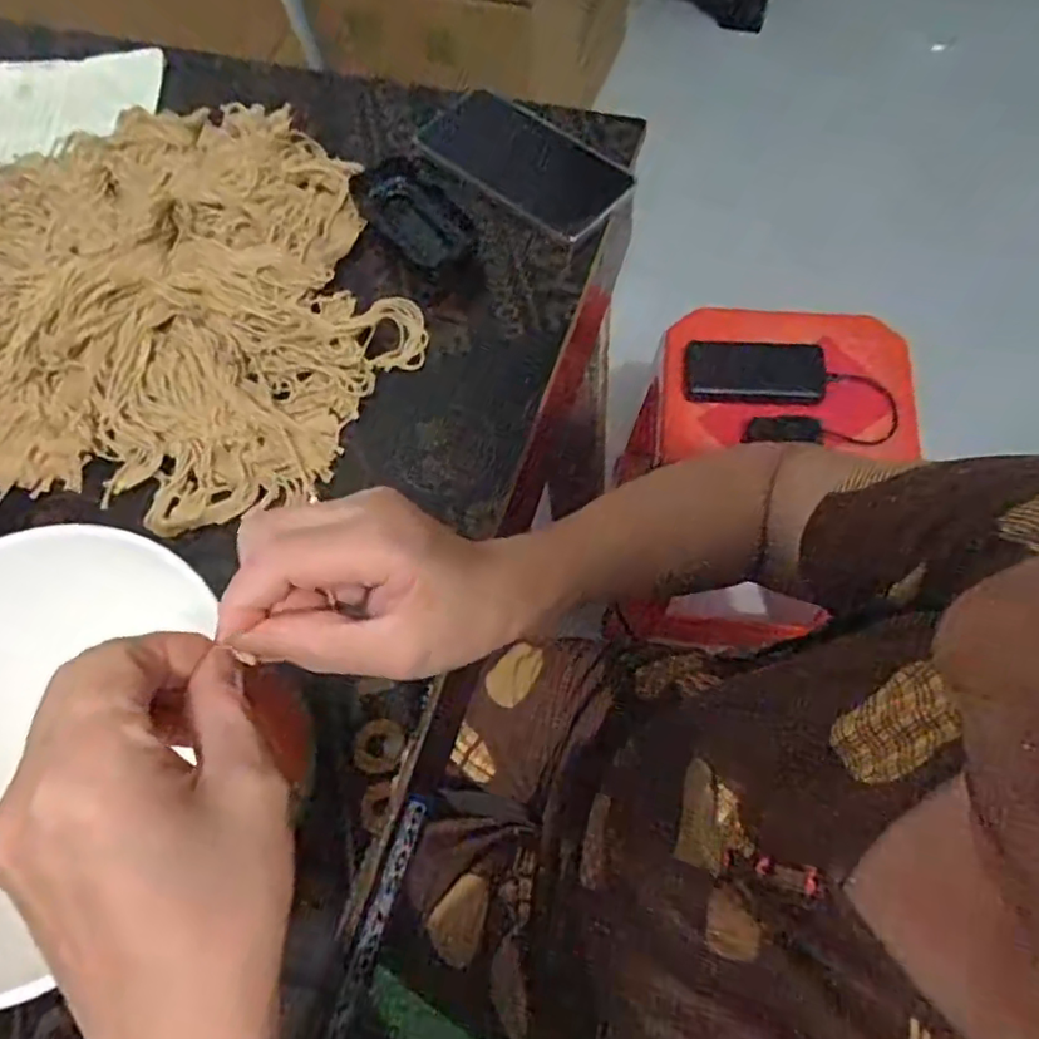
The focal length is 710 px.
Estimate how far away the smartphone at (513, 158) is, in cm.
54.3
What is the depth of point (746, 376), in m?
0.865
